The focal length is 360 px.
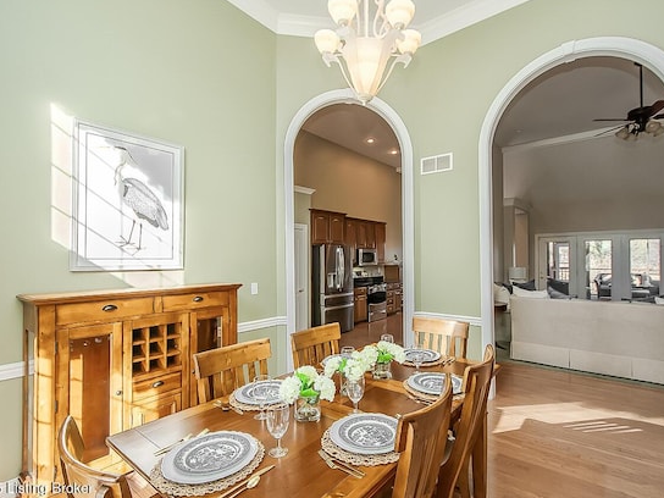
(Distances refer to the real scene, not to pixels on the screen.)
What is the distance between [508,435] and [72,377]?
3.16 metres

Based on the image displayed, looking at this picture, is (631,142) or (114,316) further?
(631,142)

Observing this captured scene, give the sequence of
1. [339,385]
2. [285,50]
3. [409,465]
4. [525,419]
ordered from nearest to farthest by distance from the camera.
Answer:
[409,465], [339,385], [525,419], [285,50]

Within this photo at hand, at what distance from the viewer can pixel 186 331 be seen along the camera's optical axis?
2.62 m

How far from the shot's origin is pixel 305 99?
396cm

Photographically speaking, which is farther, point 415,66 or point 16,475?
point 415,66

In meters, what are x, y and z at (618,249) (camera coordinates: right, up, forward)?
(7.47, -0.02, 9.14)

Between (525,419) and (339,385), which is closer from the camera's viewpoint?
(339,385)

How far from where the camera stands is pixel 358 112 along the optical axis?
234 inches

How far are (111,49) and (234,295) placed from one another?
2014mm

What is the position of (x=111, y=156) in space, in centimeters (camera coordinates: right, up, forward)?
(-157, 66, 268)

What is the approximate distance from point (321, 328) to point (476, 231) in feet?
6.78

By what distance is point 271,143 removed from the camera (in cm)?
387

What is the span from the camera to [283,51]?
13.0ft

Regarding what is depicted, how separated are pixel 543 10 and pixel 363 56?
8.06ft

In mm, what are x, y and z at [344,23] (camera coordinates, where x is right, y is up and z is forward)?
(80, 1326, 2147)

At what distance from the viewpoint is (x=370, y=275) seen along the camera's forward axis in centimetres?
889

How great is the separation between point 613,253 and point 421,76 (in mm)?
8410

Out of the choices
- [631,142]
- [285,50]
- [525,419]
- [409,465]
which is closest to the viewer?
[409,465]

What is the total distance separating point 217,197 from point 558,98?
226 inches

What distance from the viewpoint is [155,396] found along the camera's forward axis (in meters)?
2.46

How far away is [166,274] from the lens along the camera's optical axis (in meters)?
2.98

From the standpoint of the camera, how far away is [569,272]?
9.99 metres
